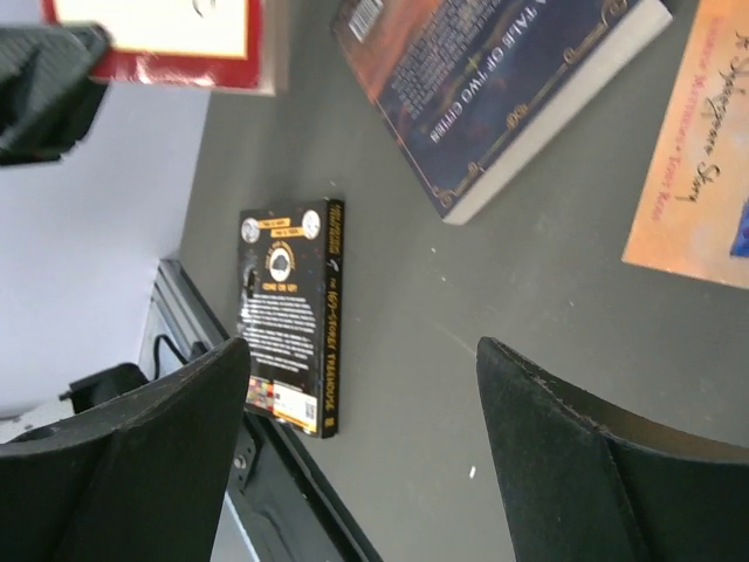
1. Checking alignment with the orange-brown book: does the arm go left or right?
Going by the photo, right.
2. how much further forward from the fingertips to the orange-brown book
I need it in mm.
Around 60 millimetres to go.
